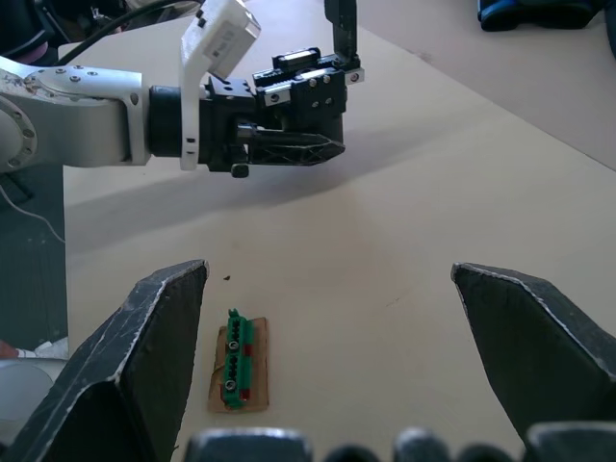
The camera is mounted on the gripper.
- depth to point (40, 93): 21.8 cm
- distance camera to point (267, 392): 18.5 cm
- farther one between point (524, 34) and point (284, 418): Point (524, 34)
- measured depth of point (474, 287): 9.3 cm
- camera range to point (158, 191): 30.4 cm
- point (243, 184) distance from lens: 30.0 cm
